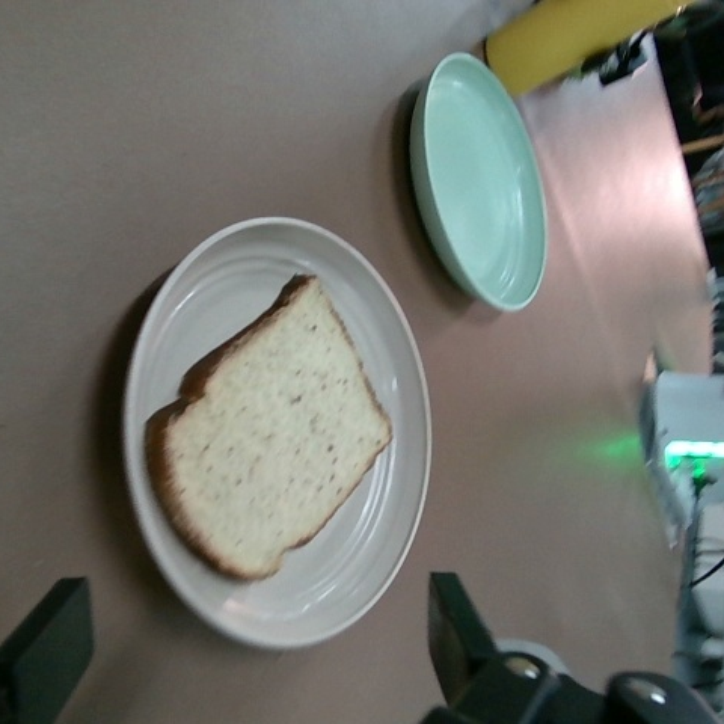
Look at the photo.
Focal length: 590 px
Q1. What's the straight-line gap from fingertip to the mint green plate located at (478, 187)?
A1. 41.8 cm

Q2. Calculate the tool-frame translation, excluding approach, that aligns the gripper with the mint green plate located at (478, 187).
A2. 15.9 cm right, 18.4 cm up

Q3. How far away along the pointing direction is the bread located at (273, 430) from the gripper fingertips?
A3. 11.8 cm

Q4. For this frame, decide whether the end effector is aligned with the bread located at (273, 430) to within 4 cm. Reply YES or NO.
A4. YES

